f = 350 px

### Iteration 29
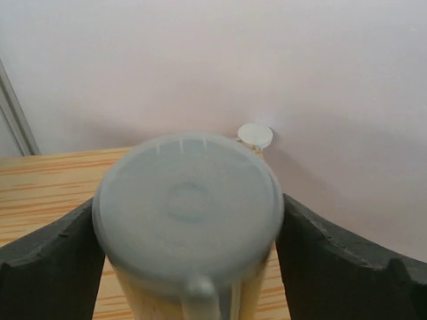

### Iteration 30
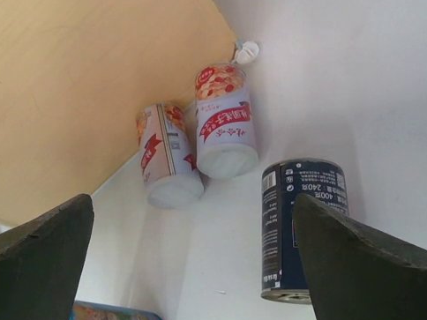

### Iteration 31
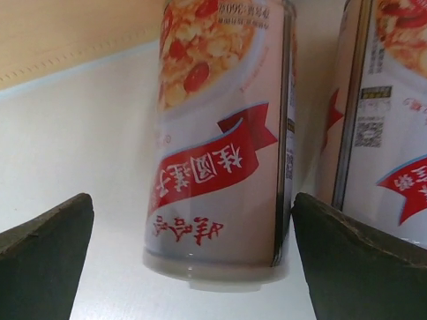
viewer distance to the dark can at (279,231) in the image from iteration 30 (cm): 27.3
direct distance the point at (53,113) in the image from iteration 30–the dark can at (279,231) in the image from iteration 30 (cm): 28.7
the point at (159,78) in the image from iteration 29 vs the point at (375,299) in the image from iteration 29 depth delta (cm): 34.6
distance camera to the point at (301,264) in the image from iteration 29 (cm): 11.2
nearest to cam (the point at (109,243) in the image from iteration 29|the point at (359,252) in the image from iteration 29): point at (359,252) in the image from iteration 29
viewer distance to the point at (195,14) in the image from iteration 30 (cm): 39.7
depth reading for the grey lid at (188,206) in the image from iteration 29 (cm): 11.3
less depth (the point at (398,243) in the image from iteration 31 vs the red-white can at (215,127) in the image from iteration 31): point at (398,243) in the image from iteration 31
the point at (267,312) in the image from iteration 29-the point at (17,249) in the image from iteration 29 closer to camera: point at (17,249) in the image from iteration 29
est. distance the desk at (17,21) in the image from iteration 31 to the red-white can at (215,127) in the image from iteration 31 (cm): 9.4
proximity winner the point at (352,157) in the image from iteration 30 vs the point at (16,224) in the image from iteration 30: point at (352,157) in the image from iteration 30
